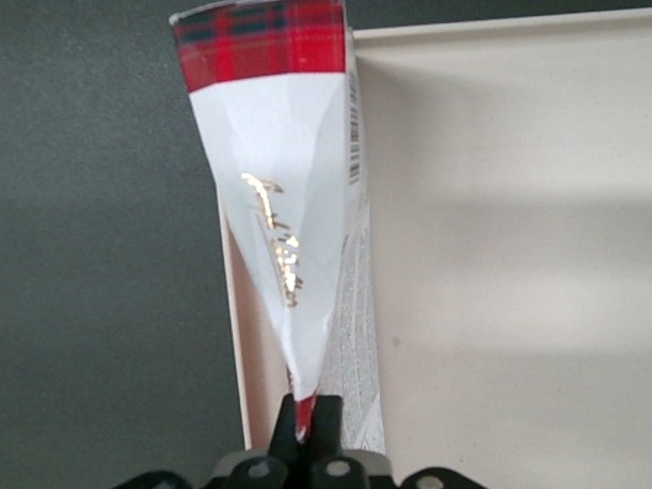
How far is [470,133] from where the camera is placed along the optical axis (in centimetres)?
22.6

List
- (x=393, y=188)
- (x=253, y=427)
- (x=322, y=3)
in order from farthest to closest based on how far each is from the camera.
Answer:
(x=253, y=427) > (x=393, y=188) > (x=322, y=3)

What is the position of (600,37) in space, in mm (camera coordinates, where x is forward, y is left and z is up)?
(215, -107, 81)

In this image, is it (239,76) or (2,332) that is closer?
(239,76)

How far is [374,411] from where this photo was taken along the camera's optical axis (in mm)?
208

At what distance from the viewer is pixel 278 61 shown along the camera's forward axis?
13.1 centimetres

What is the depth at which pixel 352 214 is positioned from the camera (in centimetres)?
14.0

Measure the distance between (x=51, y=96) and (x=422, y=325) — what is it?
0.186 m

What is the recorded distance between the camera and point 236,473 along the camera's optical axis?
0.386ft

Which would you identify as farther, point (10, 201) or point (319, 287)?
point (10, 201)

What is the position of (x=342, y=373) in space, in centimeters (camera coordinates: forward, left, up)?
(15.1, -0.5, -3.4)

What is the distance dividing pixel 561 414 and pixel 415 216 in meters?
0.108

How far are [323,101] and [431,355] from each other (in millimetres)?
147

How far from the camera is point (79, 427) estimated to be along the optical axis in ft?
0.883

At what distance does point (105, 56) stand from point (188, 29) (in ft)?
0.405

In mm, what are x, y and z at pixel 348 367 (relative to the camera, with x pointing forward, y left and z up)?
(157, -6, -34)

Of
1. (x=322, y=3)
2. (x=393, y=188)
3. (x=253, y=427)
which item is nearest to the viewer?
(x=322, y=3)

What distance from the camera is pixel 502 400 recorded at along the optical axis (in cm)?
24.4

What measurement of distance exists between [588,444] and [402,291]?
0.352ft

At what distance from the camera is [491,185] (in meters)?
0.229

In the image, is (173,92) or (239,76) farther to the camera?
(173,92)

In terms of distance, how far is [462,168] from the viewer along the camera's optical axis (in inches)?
9.00

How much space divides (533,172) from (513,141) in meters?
0.015
